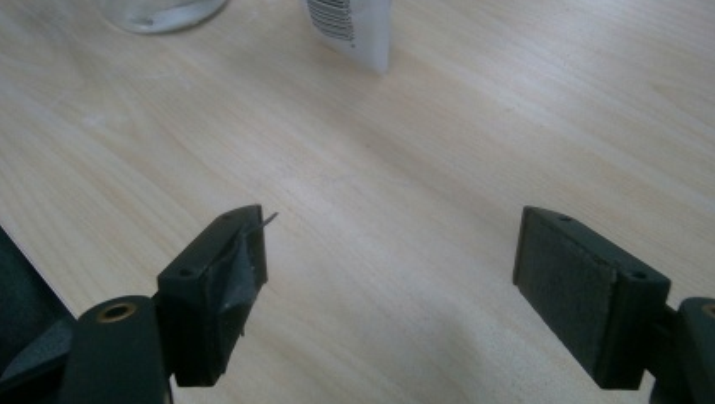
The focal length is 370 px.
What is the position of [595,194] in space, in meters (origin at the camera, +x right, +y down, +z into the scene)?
(0.103, -0.003, 0.159)

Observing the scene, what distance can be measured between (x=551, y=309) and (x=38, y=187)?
20.1 centimetres

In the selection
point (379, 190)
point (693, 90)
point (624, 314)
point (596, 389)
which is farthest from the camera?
point (693, 90)

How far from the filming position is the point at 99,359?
0.175ft

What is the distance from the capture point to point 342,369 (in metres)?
0.124

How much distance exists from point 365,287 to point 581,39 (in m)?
0.191

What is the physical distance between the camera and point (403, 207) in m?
0.155

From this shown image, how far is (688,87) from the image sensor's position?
192mm

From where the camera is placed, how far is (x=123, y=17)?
0.702 ft

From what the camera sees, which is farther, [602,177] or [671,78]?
[671,78]

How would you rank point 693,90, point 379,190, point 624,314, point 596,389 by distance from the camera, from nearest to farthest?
point 624,314 < point 596,389 < point 379,190 < point 693,90

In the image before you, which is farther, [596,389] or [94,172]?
[94,172]

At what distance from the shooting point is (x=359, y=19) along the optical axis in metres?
0.170

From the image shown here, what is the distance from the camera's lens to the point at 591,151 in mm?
170

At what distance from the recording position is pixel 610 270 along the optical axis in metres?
0.066

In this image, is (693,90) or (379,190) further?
(693,90)

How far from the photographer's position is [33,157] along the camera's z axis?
0.167 metres

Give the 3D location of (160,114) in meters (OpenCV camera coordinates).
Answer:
(-0.097, -0.043, 0.180)

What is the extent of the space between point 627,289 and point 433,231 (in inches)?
3.42

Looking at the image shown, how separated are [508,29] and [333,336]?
196mm

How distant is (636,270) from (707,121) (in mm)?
175

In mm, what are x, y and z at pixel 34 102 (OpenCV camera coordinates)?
(-162, -50, 184)

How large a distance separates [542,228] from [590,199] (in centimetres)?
9.3
